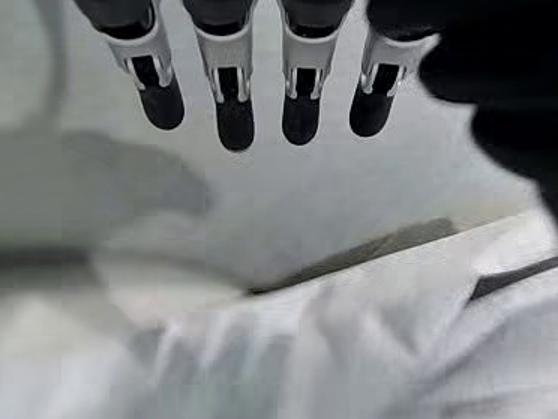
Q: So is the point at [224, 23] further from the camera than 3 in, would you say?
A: yes
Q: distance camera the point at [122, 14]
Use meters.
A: about 0.092 m
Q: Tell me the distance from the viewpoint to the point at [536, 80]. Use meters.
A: about 0.058 m
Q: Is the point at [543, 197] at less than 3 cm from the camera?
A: no
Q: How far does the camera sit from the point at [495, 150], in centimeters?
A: about 7.5 cm
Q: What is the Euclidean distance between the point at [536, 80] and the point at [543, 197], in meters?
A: about 0.024 m
